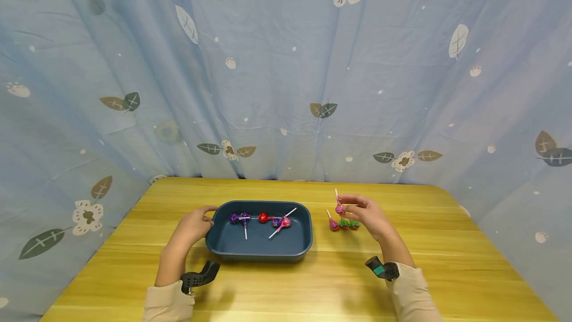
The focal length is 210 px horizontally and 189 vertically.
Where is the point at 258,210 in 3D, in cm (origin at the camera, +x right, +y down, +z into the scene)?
(-8.2, 15.2, 59.2)

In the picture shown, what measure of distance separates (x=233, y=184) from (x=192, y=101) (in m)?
0.316

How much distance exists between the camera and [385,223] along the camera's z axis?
1.361 feet

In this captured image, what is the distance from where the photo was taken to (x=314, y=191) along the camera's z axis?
27.94 inches

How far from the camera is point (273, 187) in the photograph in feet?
2.345

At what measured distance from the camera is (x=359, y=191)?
711mm

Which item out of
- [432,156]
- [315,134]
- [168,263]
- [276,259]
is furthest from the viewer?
[432,156]

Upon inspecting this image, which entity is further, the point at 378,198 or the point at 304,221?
the point at 378,198

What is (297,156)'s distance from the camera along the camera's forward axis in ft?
2.195

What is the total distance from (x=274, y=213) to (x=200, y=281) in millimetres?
274

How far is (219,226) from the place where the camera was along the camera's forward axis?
0.566m

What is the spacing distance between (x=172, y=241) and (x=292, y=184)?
41.5cm

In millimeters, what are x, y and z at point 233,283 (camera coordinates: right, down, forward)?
(-117, 288, 448)

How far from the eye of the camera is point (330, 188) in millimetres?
725

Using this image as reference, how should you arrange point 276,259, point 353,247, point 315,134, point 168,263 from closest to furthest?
point 168,263, point 276,259, point 353,247, point 315,134

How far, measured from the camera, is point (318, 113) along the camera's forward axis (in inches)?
22.24

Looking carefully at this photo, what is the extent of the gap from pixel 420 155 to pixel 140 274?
2.793 feet

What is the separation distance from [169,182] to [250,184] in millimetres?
272

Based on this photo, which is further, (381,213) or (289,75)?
(289,75)

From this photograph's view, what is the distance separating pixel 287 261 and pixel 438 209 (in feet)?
1.595

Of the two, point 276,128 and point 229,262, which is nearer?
point 229,262

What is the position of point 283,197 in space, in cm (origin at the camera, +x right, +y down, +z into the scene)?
(-1.4, 12.9, 68.1)

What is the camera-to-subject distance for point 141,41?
1.544 feet
